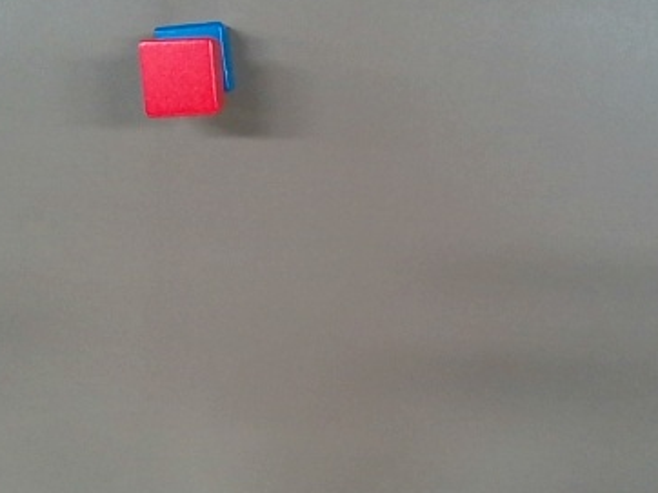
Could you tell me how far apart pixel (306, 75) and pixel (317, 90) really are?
about 0.6 inches
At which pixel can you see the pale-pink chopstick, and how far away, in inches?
I can't tell, because I don't see any pale-pink chopstick.
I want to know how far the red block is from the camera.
about 18.4 inches
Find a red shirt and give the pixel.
I can't tell, because I don't see any red shirt.
